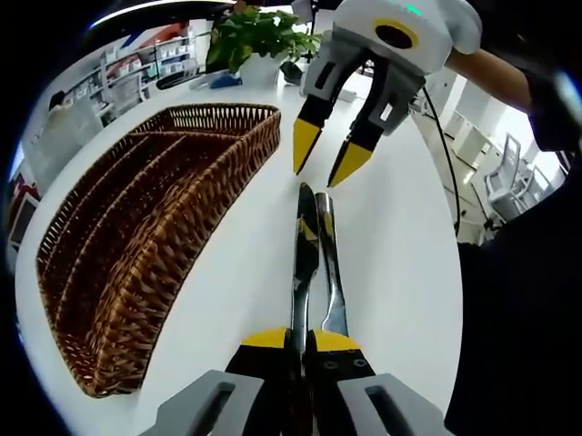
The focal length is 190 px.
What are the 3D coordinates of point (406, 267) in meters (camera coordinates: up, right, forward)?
(-0.029, 0.096, 0.154)

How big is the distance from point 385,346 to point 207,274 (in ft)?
0.47

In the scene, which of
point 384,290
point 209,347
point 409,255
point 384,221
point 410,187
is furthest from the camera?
point 410,187

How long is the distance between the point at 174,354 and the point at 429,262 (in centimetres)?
23.4

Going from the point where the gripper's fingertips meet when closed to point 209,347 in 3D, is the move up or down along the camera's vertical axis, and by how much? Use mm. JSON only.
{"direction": "down", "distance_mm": 25}

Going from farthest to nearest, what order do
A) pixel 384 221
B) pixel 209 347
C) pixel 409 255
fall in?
pixel 384 221 > pixel 409 255 > pixel 209 347

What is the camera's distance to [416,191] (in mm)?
222

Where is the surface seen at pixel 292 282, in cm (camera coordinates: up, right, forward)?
(-3.5, -0.6, 13.7)

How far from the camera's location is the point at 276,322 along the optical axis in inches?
4.70

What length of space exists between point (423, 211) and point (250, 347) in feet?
0.75

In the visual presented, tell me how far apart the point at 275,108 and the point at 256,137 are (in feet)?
0.24

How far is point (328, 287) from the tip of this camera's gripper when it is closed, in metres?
0.03

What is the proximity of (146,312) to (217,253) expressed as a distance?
0.245 feet

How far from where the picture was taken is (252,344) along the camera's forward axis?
0.08m

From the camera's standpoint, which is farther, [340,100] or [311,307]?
[340,100]

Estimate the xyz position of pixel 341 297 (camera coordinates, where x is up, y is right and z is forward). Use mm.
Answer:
(-45, 29, 132)

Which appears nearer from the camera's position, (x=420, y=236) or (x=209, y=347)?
(x=209, y=347)

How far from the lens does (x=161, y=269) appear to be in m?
0.10

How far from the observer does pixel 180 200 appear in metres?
0.11

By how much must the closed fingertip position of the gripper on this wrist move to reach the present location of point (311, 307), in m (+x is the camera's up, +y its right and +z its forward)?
(0.000, 0.010, 0.003)

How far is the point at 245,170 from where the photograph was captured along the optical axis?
178 mm

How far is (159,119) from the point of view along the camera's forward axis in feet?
0.76

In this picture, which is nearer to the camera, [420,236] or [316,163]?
[420,236]

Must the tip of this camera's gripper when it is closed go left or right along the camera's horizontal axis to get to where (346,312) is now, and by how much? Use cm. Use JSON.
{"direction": "right", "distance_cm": 3.5}

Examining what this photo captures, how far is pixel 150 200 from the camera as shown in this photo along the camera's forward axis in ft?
0.49

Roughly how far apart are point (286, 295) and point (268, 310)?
1.7 cm

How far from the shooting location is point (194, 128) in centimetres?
26.1
